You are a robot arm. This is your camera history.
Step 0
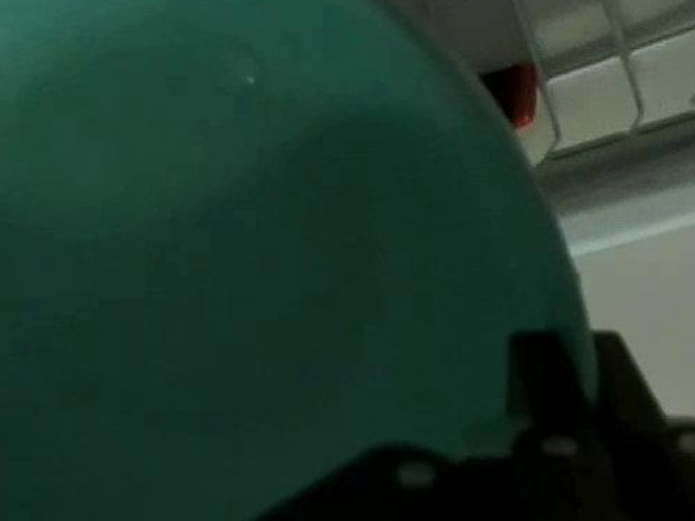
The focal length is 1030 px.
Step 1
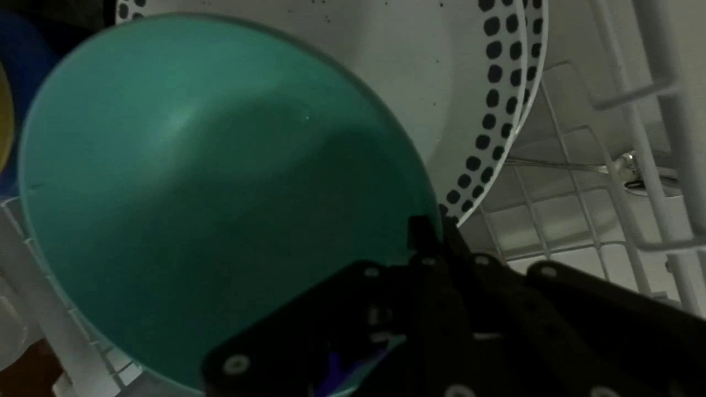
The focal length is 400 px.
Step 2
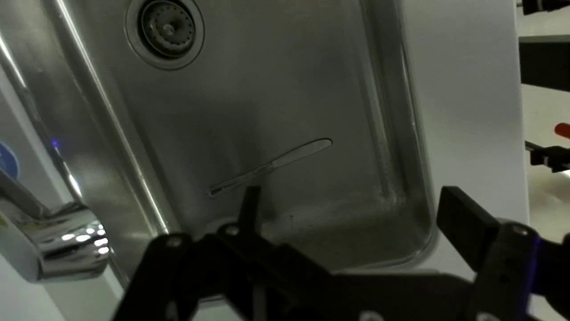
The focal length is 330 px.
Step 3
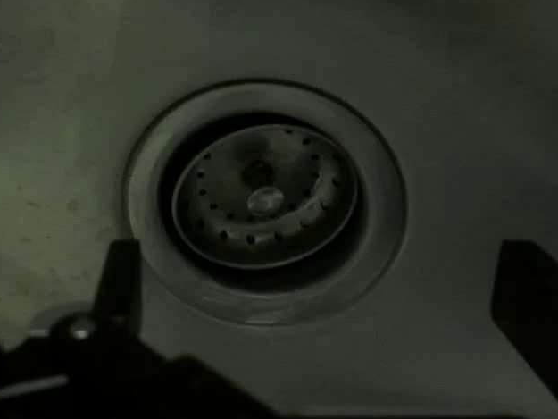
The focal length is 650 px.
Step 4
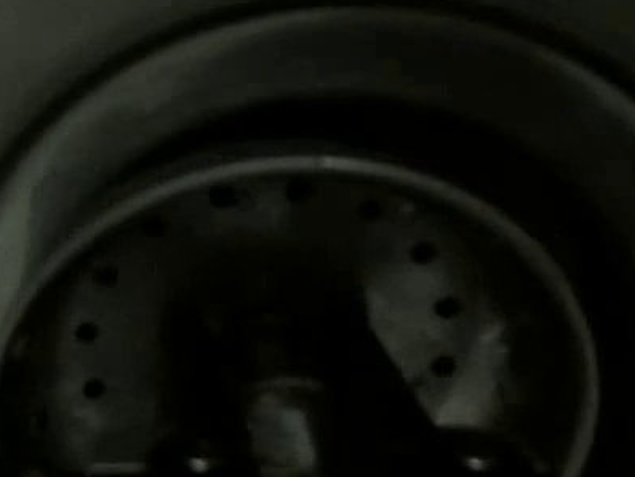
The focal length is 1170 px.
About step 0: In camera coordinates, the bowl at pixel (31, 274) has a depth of 22 centimetres.
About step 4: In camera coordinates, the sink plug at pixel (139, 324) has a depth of 16 centimetres.
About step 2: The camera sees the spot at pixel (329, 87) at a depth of 48 centimetres.
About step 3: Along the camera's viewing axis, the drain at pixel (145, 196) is 27 centimetres out.
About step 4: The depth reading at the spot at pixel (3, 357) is 16 centimetres.
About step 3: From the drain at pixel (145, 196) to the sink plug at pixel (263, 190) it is 5 centimetres.
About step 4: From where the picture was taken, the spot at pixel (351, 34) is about 15 centimetres away.
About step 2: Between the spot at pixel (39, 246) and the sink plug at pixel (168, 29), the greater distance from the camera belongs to the sink plug at pixel (168, 29).
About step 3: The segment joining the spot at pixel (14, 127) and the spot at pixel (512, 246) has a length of 19 centimetres.
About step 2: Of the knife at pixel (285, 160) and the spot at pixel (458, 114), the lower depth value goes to the spot at pixel (458, 114).
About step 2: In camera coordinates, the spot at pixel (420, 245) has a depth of 40 centimetres.
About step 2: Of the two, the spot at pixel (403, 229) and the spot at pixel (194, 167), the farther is the spot at pixel (194, 167).
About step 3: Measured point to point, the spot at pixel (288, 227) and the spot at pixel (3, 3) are 15 centimetres apart.
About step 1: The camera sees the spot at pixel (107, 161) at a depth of 19 centimetres.
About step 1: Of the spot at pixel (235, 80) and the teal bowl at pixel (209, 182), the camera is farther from the teal bowl at pixel (209, 182).
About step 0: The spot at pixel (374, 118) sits 18 centimetres from the camera.
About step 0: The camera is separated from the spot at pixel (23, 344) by 22 centimetres.
